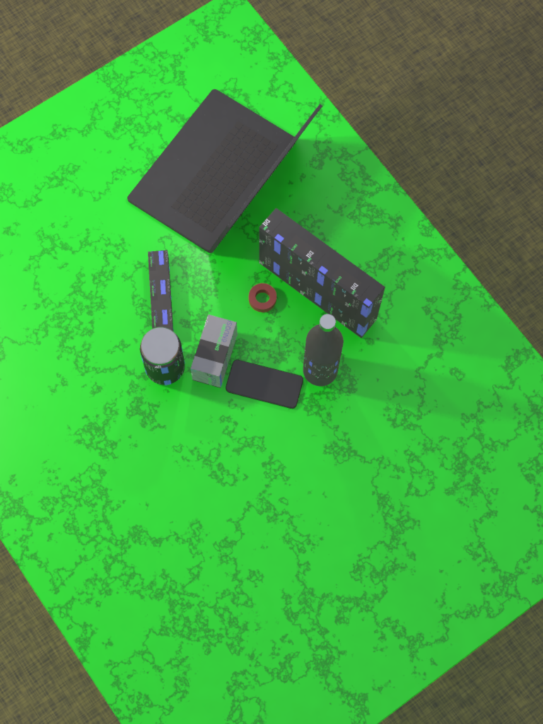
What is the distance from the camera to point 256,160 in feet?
9.243

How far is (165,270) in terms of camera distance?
270.4 cm

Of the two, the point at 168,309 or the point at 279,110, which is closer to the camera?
the point at 168,309

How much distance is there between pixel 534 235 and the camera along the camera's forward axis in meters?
3.657

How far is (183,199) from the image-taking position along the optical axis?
9.135 ft

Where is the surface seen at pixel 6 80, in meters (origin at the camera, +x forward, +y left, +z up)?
(3.805, 0.815, 0.867)

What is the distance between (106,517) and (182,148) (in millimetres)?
862

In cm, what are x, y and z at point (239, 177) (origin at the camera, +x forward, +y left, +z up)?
(280.3, 7.3, 41.7)

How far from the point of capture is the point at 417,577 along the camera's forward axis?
2536 mm

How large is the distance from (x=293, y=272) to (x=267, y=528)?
0.546 m

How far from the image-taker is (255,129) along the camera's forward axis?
2844 mm

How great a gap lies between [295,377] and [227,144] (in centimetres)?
57.7

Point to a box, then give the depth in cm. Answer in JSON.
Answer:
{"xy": [319, 273], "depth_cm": 254.7}

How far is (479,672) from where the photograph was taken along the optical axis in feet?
10.695

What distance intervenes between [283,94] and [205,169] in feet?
0.886

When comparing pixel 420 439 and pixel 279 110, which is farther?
pixel 279 110

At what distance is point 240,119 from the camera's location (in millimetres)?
2851

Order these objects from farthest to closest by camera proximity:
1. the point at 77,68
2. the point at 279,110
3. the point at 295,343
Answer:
1. the point at 77,68
2. the point at 279,110
3. the point at 295,343
